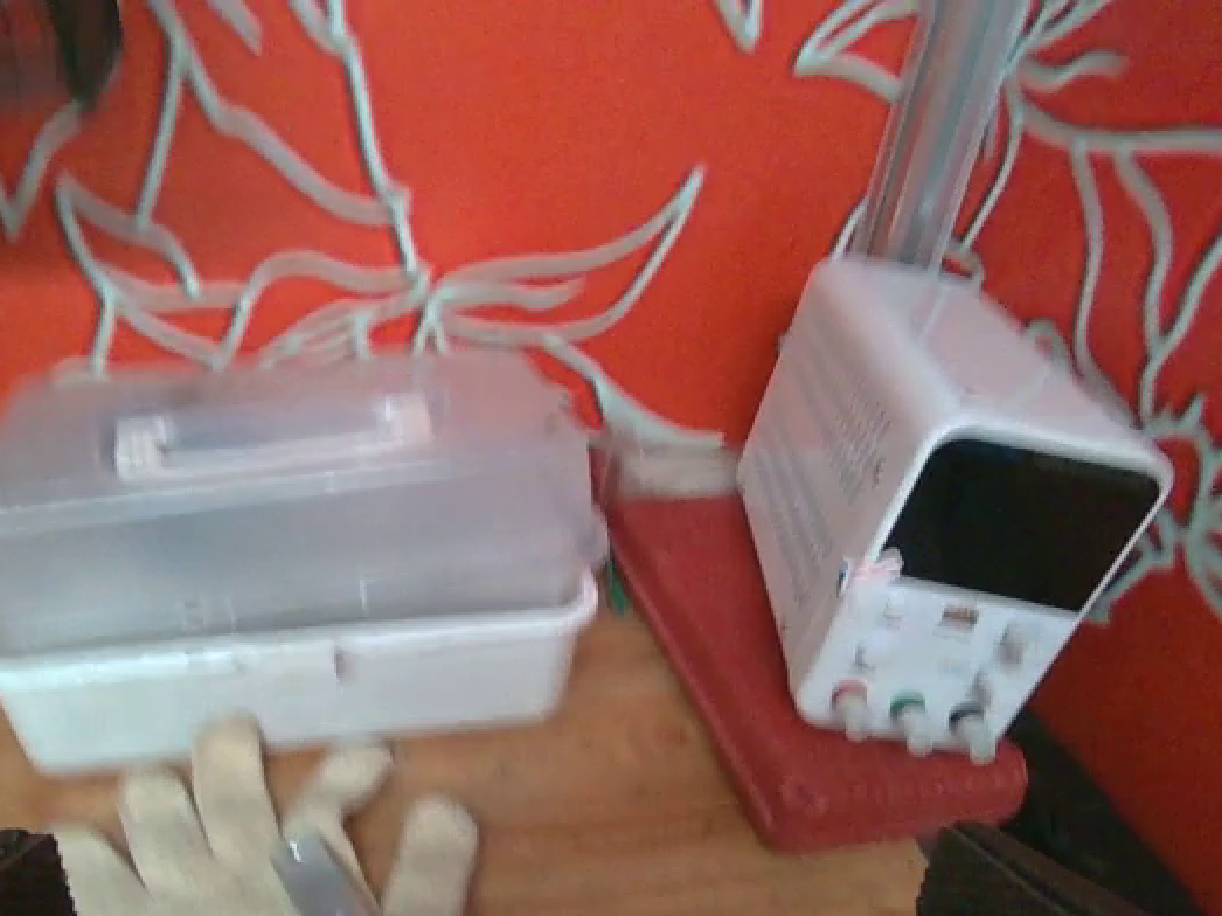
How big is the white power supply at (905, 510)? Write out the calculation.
Actual size: about 17.7 cm
Opposite edges: (790, 685), (1022, 335)
Size in the image = sqrt((1022 - 790)^2 + (685 - 335)^2) = 420 px
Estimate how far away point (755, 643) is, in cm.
43.0
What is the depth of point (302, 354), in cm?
50.5
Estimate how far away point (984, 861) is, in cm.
8.3
